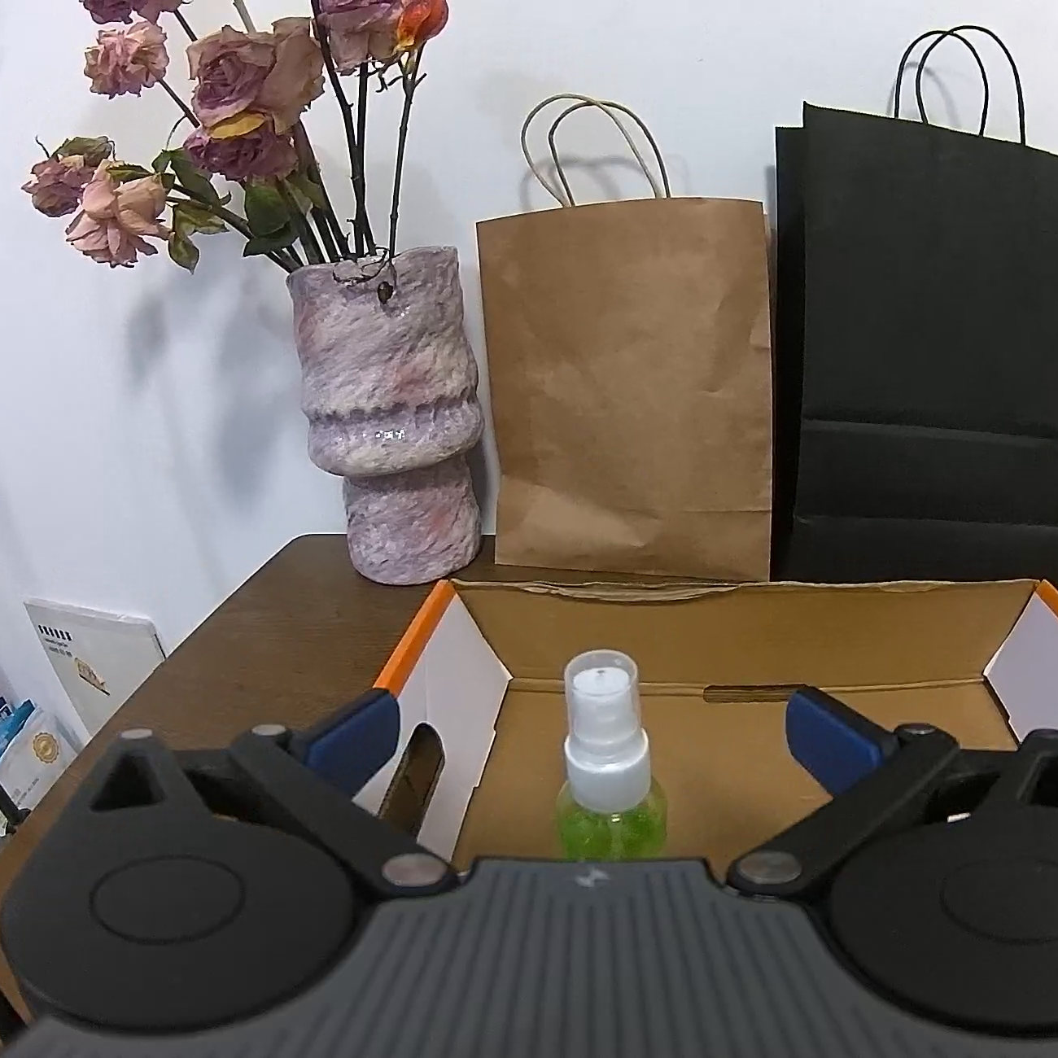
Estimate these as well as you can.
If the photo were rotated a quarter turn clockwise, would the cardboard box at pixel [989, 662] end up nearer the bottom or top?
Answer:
bottom
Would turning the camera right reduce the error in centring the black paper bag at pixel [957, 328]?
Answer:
yes
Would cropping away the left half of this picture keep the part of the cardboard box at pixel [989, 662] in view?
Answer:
yes
